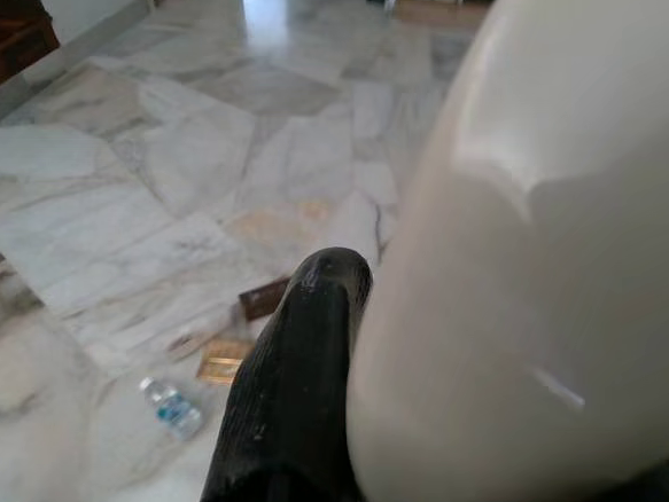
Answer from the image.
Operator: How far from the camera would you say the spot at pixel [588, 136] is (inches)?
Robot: 2.2 in
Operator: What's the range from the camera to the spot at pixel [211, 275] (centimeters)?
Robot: 103.0 cm
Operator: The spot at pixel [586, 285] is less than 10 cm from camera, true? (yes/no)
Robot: yes
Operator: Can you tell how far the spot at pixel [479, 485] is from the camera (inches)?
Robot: 2.7 in
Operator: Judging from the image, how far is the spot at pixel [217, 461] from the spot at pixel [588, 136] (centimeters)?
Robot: 6.4 cm
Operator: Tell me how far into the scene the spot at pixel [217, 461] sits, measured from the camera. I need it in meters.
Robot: 0.063 m
